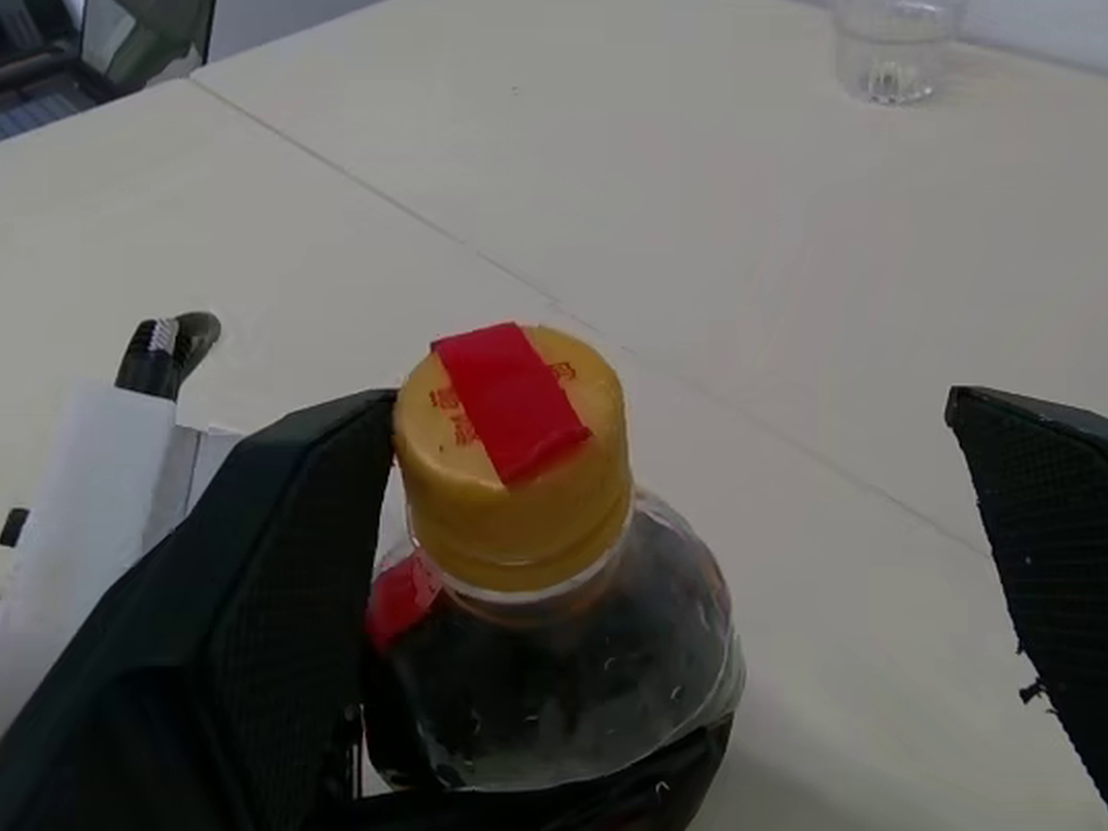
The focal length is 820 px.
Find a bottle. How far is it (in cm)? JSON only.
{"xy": [551, 634], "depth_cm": 10.8}
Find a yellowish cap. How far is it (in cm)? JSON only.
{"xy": [518, 537], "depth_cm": 9.1}
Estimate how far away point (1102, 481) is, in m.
0.074
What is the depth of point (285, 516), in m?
0.068
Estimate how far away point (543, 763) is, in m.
0.110
